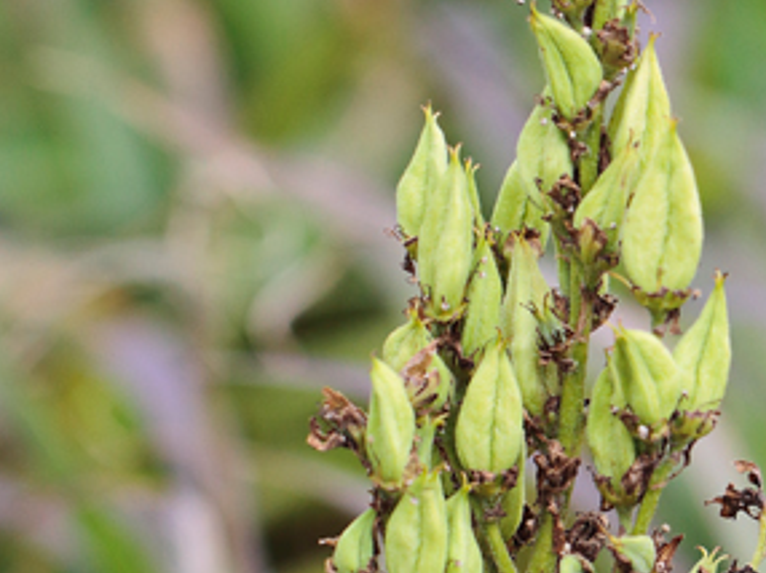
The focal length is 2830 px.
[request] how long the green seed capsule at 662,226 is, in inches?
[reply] 0.6 in
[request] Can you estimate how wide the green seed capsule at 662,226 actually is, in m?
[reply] 0.007 m
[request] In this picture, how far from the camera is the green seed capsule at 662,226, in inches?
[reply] 9.5 in
